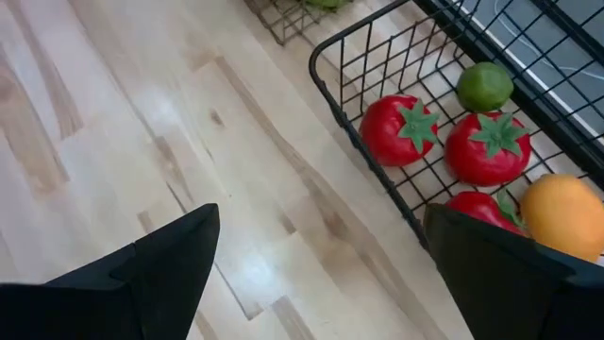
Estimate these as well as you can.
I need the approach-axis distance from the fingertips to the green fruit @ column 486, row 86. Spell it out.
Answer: two hundred eight millimetres
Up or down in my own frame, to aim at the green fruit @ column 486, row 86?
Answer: up
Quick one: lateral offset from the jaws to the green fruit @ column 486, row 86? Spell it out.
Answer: right by one hundred seventy millimetres
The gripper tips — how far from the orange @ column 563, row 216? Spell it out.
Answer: two hundred fifty-one millimetres
